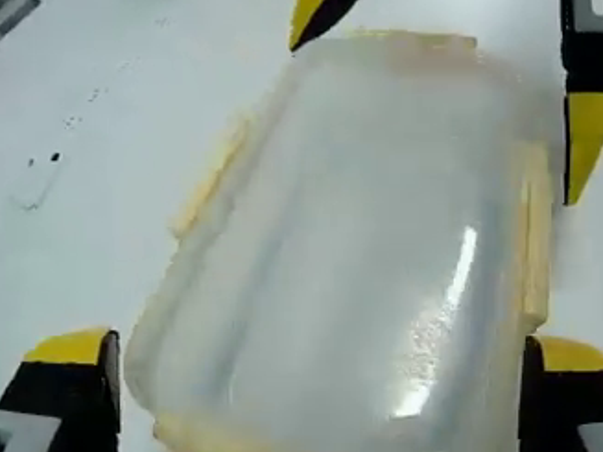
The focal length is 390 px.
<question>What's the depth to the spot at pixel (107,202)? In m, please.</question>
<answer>0.247 meters</answer>
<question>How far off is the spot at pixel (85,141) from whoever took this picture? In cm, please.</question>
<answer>29.3 centimeters</answer>
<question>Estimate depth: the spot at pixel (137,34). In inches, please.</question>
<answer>15.1 inches</answer>
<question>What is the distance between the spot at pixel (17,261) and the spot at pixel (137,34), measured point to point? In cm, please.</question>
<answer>29.0 centimeters</answer>
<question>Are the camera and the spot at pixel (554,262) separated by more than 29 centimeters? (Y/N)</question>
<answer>N</answer>
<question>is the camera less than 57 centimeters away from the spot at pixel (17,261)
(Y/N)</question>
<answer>Y</answer>
